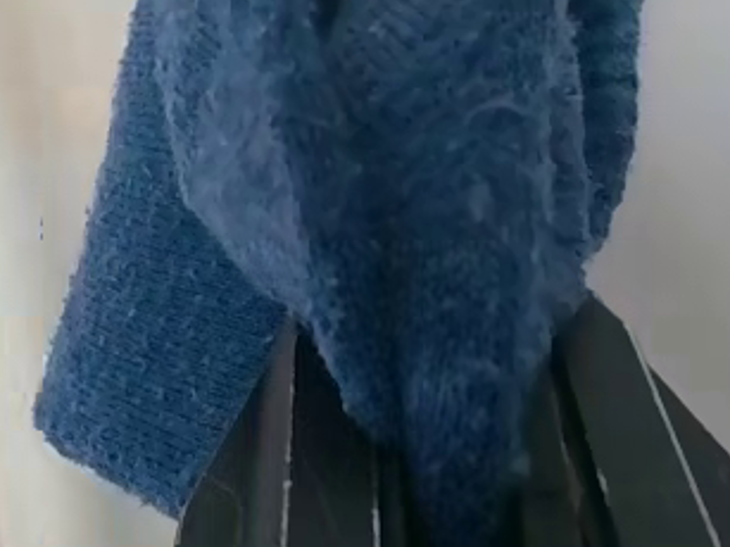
The distance from the surface at (598, 224) to the blue sock at (372, 227) is 27mm.
The z-distance from the camera to the surface at (257, 146) is 68mm.
Subtracting the depth of the surface at (479, 445) from that of the surface at (203, 303) gives 37mm.
The blue sock at (372, 227) is at a depth of 66mm.
The surface at (203, 303) and the surface at (479, 445) sit about 45mm from each other.
Relative to the camera, the surface at (488, 79) sits at a depth of 65mm.
Weighing the surface at (462, 434) against the surface at (598, 224) for camera distance, the nearer is the surface at (462, 434).
The distance from the camera to the surface at (357, 307) comes out to 65mm.
